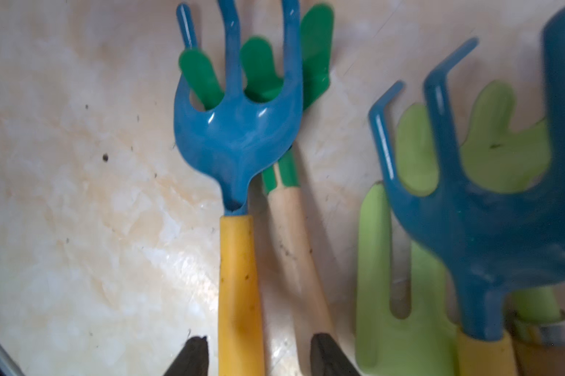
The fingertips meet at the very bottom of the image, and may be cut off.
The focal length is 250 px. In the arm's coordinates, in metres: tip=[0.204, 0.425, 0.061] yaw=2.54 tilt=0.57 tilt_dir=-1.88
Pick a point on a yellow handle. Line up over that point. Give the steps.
Yellow handle: pixel (239, 288)
Where the gripper would land: (272, 315)
Offset right in the image ~ -0.013 m
Offset up in the image ~ 0.019 m
Image right, in the arm's axes = (cos(yaw), sin(yaw)) = (cos(2.54), sin(2.54)) = (-0.824, 0.566)
Image up, in the arm's axes = (-sin(yaw), cos(yaw)) = (-0.566, -0.824)
Move = offset right * image right + offset up * image up = -0.013 * (-0.824, 0.566) + 0.019 * (-0.566, -0.824) = (0.000, -0.023) m
Target = tip + move = (0.204, 0.425) + (0.000, -0.023) = (0.204, 0.402) m
Length of the move = sqrt(0.000**2 + (-0.023)**2) = 0.023 m
Lined up before the move (within 0.02 m)? 0.023 >= 0.02, so no
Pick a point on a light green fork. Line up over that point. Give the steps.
Light green fork: pixel (392, 322)
Where the gripper would land: (272, 315)
Offset right in the image ~ 0.063 m
Offset up in the image ~ 0.002 m
Image right, in the arm's axes = (cos(yaw), sin(yaw)) = (cos(2.54), sin(2.54)) = (-0.824, 0.566)
Image up, in the arm's axes = (-sin(yaw), cos(yaw)) = (-0.566, -0.824)
Move = offset right * image right + offset up * image up = 0.063 * (-0.824, 0.566) + 0.002 * (-0.566, -0.824) = (-0.053, 0.034) m
Target = tip + move = (0.204, 0.425) + (-0.053, 0.034) = (0.151, 0.459) m
Length of the move = sqrt((-0.053)**2 + 0.034**2) = 0.063 m
Lined up before the move (within 0.02 m)? 0.063 >= 0.02, so no
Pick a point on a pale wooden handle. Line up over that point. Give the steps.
Pale wooden handle: pixel (294, 227)
Where the gripper would land: (272, 315)
Offset right in the image ~ 0.014 m
Offset up in the image ~ 0.047 m
Image right, in the arm's axes = (cos(yaw), sin(yaw)) = (cos(2.54), sin(2.54)) = (-0.824, 0.566)
Image up, in the arm's axes = (-sin(yaw), cos(yaw)) = (-0.566, -0.824)
Move = offset right * image right + offset up * image up = 0.014 * (-0.824, 0.566) + 0.047 * (-0.566, -0.824) = (-0.038, -0.031) m
Target = tip + move = (0.204, 0.425) + (-0.038, -0.031) = (0.166, 0.394) m
Length of the move = sqrt((-0.038)**2 + (-0.031)**2) = 0.049 m
Lined up before the move (within 0.02 m)? 0.049 >= 0.02, so no
